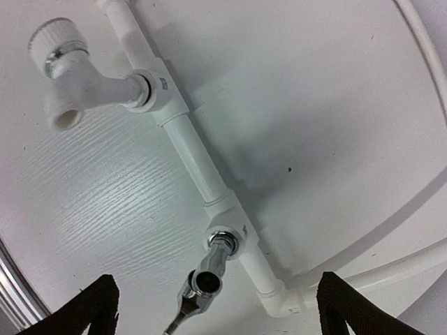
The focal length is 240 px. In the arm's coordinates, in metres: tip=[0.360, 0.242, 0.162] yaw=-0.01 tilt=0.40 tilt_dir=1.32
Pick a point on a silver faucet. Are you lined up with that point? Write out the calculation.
Silver faucet: at (209, 275)
Where the gripper would land: (206, 209)
Error right in the picture: about -0.002 m
Error up in the picture: about -0.031 m
Picture right, in the arm's axes = (cos(yaw), sin(yaw)) = (cos(-0.01), sin(-0.01)) = (1.000, -0.010)
Picture up, in the arm's axes = (-sin(yaw), cos(yaw)) = (0.010, 1.000)
Move = error right * picture right + error up * picture up = -0.002 * (1.000, -0.010) + (-0.031) * (0.010, 1.000) = (-0.002, -0.031) m
Goal = tip + move = (0.360, 0.242) + (-0.002, -0.031) = (0.358, 0.211) m
Length of the move = sqrt((-0.002)^2 + (-0.031)^2) = 0.031 m
Lined up (within 0.02 m)? 0.031 >= 0.02, so no
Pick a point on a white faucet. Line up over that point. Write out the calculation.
White faucet: at (70, 84)
Where the gripper would land: (206, 209)
Error right in the picture: about -0.077 m
Error up in the picture: about 0.095 m
Picture right, in the arm's axes = (cos(yaw), sin(yaw)) = (cos(-0.01), sin(-0.01)) = (1.000, -0.010)
Picture up, in the arm's axes = (-sin(yaw), cos(yaw)) = (0.010, 1.000)
Move = error right * picture right + error up * picture up = -0.077 * (1.000, -0.010) + 0.095 * (0.010, 1.000) = (-0.076, 0.096) m
Goal = tip + move = (0.360, 0.242) + (-0.076, 0.096) = (0.284, 0.338) m
Length of the move = sqrt((-0.076)^2 + 0.096^2) = 0.122 m
Lined up before the move (within 0.02 m)? 0.122 >= 0.02, so no
